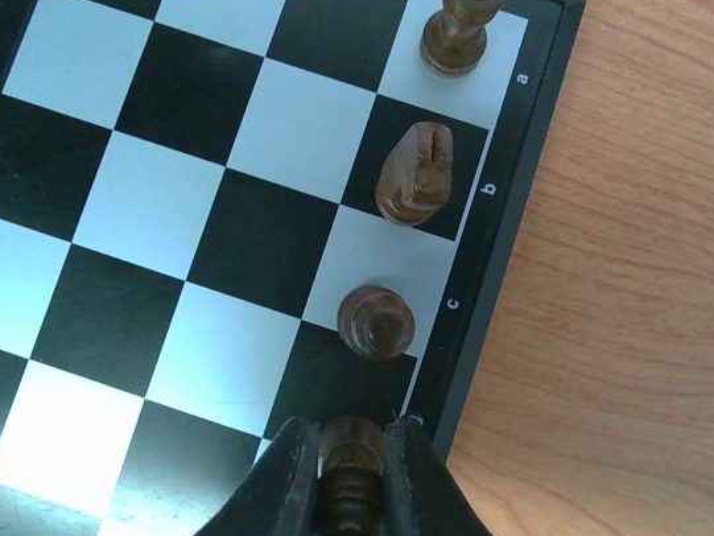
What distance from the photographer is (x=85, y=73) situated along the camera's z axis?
13.6cm

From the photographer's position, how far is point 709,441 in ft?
0.497

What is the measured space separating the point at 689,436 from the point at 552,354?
0.154 ft

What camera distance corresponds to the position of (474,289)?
0.136 m

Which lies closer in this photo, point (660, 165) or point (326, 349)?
point (326, 349)

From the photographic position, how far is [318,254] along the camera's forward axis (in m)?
0.135

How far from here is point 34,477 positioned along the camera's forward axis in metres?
0.129

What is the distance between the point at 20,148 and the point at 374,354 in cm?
11.0

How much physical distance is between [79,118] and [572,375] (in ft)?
0.508

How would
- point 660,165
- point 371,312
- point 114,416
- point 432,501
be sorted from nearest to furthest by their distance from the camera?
point 432,501 → point 371,312 → point 114,416 → point 660,165

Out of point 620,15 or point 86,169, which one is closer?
point 86,169

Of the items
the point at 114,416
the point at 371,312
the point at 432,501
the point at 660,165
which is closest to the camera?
the point at 432,501

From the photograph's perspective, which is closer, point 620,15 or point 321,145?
point 321,145

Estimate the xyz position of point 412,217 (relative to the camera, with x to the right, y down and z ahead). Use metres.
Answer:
(0.013, -0.012, 0.122)

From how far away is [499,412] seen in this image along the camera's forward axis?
0.493ft

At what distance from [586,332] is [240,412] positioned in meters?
0.101

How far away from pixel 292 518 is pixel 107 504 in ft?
0.305

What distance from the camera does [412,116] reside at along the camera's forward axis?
138 millimetres

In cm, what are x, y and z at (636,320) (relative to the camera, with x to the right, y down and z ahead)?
(8.3, 1.5, 15.3)

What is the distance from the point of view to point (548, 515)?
0.489 ft

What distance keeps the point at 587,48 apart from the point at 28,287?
17.4 cm

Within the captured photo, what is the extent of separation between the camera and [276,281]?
5.27 inches

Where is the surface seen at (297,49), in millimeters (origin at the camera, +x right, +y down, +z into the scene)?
(-16, -59, 138)
